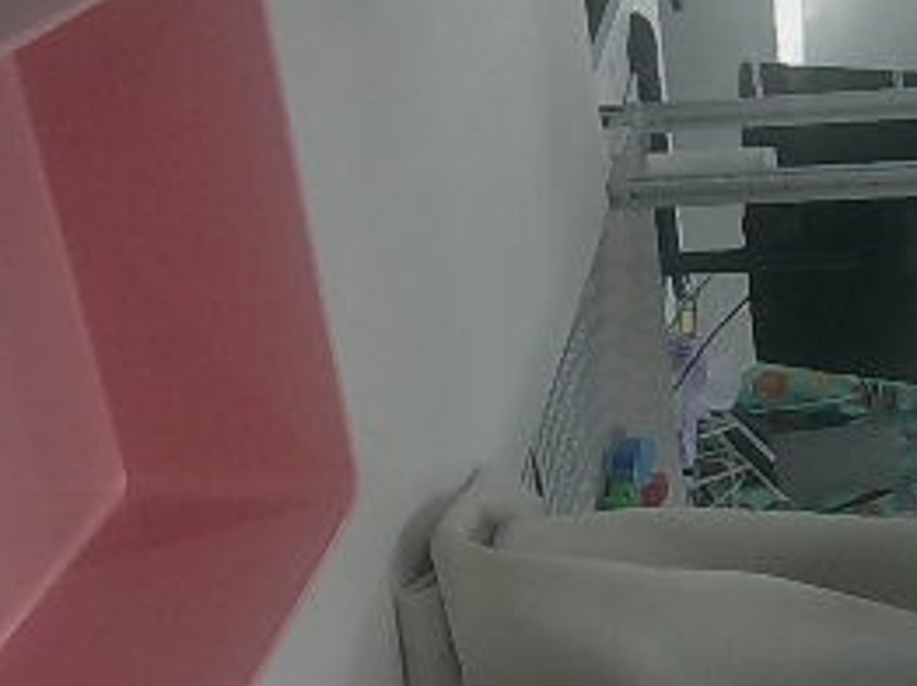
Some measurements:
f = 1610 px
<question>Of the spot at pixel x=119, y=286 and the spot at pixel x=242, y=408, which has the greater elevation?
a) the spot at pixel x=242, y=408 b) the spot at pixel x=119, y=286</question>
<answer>a</answer>
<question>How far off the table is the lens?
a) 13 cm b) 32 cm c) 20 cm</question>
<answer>b</answer>
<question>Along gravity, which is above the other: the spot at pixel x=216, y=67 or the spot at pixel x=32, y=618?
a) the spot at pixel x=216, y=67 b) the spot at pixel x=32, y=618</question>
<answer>a</answer>
